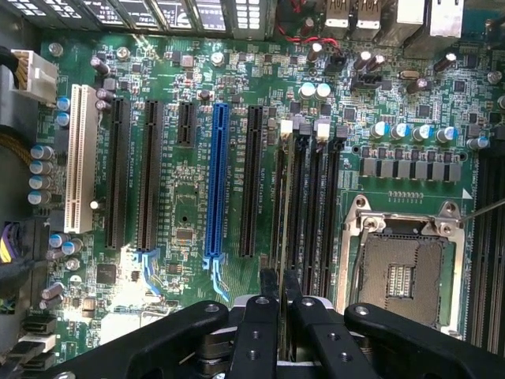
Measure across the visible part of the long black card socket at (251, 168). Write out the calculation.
True size ≈ 8.9 cm
Opposite edges: (246, 256), (256, 106)
Apparent size = √((256 - 246)² + (256 - 106)²) = 150 px
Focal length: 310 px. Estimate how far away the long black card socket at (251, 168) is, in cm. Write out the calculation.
Depth = focal length × true size / apparent size = 310 × 8.9 / 150 = 18.4 cm
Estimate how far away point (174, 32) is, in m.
0.190
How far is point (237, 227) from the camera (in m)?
0.190
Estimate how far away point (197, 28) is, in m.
0.181
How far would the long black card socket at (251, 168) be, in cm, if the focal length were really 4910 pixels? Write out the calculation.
Depth = focal length × true size / apparent size = 4910 × 8.9 / 150 = 291.3 cm
